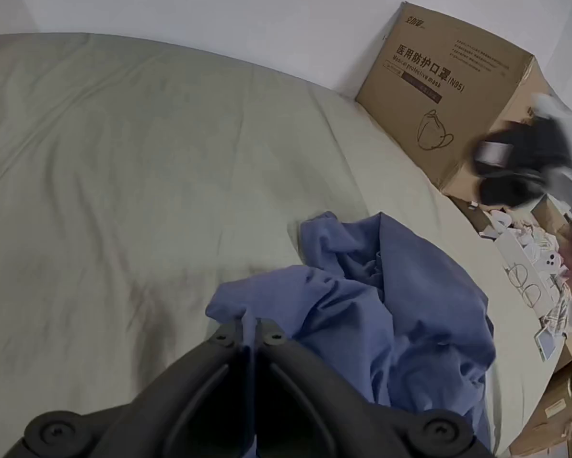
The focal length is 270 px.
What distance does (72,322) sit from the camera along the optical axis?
153 mm

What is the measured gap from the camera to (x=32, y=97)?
27.6 cm

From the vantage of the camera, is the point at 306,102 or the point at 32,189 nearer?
the point at 32,189

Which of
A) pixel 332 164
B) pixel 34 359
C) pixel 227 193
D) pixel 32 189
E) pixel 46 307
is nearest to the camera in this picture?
pixel 34 359

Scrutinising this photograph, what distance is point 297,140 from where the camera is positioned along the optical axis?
20.00 inches

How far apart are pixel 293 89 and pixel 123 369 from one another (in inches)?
32.40

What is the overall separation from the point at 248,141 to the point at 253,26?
63.7 centimetres

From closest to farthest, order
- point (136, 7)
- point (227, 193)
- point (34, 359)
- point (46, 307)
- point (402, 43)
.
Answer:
point (34, 359), point (46, 307), point (227, 193), point (136, 7), point (402, 43)

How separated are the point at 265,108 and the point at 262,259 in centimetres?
40.8

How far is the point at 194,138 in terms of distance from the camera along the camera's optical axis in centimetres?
37.0

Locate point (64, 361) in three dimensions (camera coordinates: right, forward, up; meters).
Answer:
(-0.150, 0.133, -0.098)

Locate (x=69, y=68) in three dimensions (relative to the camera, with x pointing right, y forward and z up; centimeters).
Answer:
(-44.0, 37.5, 33.3)

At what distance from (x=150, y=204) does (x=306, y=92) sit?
0.71 m

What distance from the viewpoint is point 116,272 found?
0.20 meters

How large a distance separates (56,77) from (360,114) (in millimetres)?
908

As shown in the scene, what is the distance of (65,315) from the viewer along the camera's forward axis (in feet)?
0.50

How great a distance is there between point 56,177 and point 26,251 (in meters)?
0.10

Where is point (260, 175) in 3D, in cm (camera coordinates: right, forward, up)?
(-3.5, 37.5, 7.5)

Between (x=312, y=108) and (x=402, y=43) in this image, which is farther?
(x=402, y=43)

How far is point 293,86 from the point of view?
31.65 inches

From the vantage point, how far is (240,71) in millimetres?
703

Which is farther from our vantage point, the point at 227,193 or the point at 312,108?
the point at 312,108

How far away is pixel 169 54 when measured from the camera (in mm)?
613
